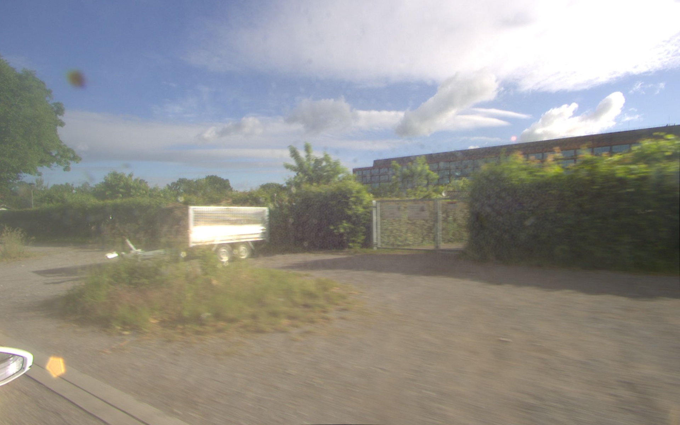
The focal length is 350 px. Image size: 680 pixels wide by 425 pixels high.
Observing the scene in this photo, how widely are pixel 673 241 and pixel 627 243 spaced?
2.40 ft

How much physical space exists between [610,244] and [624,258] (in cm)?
36

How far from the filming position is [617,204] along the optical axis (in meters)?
6.78

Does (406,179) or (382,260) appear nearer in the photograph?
(382,260)

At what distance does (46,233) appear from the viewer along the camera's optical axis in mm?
21374

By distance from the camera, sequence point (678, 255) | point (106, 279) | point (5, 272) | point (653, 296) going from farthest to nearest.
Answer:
point (5, 272) > point (678, 255) > point (106, 279) > point (653, 296)

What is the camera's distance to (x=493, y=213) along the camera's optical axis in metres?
7.96

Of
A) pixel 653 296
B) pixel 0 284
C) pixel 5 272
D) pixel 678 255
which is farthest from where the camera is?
pixel 5 272

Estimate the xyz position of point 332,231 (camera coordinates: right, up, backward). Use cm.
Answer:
(-25, -39, -1140)

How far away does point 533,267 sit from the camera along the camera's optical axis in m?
7.14

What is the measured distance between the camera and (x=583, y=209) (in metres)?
7.00

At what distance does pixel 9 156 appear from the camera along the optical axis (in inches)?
921

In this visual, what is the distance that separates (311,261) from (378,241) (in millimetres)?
3024

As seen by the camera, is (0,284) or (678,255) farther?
(0,284)

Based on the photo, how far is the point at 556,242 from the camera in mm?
7273

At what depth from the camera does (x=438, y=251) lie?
1021 centimetres

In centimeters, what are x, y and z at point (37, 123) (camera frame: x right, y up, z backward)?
(-2184, 659, -2503)

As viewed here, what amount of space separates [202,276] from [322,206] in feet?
19.0

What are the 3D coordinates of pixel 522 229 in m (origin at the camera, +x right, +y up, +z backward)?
(4.02, -0.22, -7.66)

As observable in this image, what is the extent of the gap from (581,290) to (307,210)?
7.89 m

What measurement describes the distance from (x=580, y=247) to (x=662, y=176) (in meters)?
1.87

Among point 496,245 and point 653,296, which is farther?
point 496,245

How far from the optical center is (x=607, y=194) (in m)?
6.87
